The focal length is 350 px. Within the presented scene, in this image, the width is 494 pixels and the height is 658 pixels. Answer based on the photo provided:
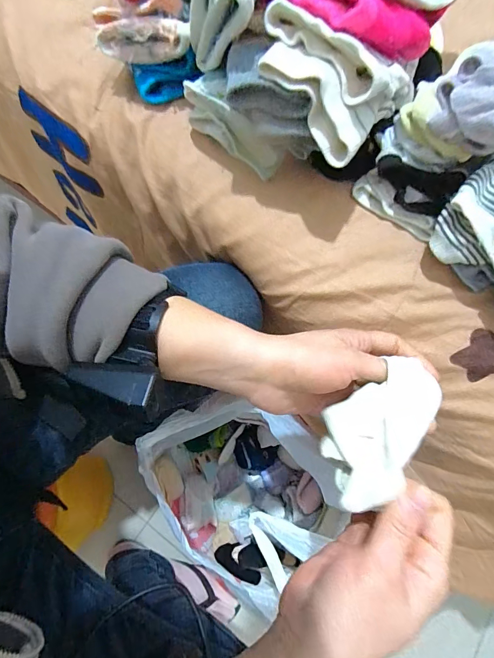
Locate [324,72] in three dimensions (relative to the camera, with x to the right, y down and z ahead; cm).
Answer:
(4.9, -16.6, 22.9)

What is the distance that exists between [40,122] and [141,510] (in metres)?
0.639

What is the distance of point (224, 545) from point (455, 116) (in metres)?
0.648

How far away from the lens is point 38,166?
472 millimetres

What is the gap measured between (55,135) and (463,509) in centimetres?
58.8

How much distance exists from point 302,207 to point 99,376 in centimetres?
22.1

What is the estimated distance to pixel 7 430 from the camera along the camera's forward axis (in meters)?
0.318

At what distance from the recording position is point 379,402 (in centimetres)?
24.5

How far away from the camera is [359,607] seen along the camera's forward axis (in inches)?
7.37

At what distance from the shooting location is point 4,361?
1.012 ft

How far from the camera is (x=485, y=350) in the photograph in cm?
29.4

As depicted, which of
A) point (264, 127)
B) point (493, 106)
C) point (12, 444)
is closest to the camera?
point (493, 106)

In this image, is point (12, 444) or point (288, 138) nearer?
point (288, 138)

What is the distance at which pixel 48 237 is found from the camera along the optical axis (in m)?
0.259

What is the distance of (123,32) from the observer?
28.6 cm

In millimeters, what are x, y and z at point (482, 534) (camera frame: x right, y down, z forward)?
(232, 205, 371)

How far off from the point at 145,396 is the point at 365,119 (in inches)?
9.53

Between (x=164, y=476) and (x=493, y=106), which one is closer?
(x=493, y=106)

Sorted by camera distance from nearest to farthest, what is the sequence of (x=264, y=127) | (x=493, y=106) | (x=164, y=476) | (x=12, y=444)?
1. (x=493, y=106)
2. (x=264, y=127)
3. (x=12, y=444)
4. (x=164, y=476)

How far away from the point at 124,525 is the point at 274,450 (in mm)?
315

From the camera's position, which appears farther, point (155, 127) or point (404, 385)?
point (155, 127)

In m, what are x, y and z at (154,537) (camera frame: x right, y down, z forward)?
(-0.172, 0.382, 0.639)

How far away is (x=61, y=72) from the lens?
34.7cm
